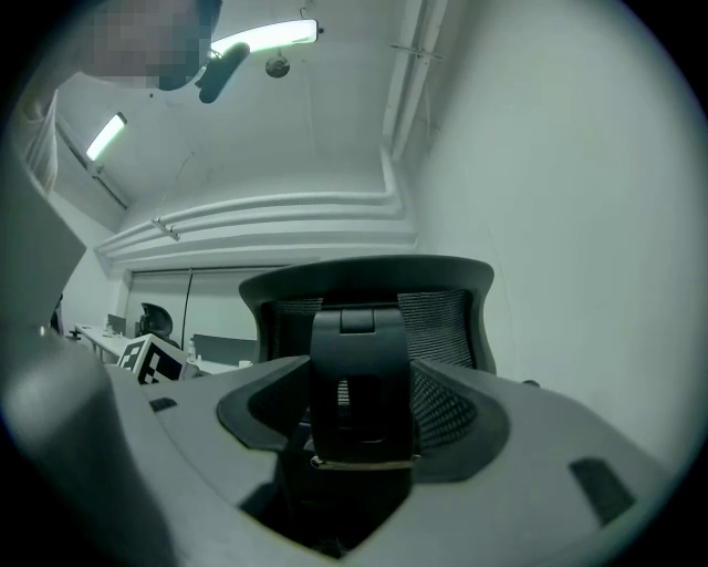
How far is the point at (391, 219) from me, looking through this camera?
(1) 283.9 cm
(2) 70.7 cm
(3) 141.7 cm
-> (3)
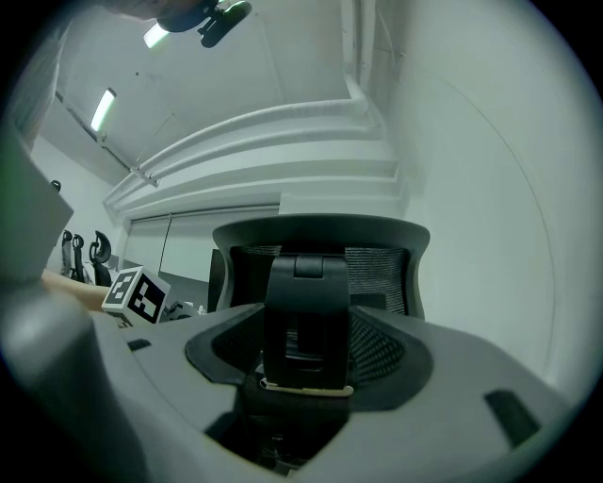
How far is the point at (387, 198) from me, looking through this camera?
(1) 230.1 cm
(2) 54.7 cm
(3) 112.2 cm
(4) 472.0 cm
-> (3)
